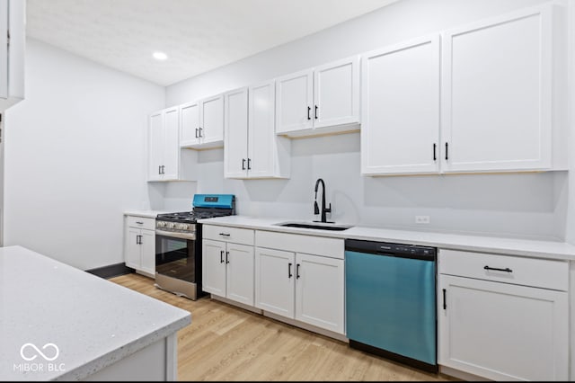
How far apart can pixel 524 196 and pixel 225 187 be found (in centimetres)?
291

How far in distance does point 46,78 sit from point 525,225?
15.2ft

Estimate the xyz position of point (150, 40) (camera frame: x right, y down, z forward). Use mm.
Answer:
(-1443, -1595, 2934)

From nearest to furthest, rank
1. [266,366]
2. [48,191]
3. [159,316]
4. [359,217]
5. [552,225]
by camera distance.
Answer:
1. [266,366]
2. [159,316]
3. [552,225]
4. [359,217]
5. [48,191]

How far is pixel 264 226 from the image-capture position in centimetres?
245

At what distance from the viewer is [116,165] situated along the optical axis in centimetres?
365

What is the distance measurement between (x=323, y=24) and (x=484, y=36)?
1456 mm

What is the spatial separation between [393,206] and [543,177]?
3.22ft

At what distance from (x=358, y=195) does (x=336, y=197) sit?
0.22 m

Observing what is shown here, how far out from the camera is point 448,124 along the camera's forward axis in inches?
74.4

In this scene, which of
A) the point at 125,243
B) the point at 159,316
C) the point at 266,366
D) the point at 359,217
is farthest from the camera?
the point at 125,243

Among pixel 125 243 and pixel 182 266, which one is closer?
pixel 182 266

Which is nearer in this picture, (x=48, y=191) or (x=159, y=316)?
(x=159, y=316)

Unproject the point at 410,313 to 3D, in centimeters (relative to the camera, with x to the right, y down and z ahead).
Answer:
(70, 70, 160)

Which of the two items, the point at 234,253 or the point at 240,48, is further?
the point at 240,48

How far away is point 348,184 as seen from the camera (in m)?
2.62

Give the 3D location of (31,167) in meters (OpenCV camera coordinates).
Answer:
(-2.69, -0.25, 2.93)

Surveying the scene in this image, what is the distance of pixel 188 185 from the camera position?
3961 mm

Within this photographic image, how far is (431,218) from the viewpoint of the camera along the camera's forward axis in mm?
2219

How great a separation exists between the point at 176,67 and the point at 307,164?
226cm

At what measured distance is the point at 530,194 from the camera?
188 cm

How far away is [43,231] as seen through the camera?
9.80ft

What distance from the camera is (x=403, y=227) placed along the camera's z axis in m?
2.33
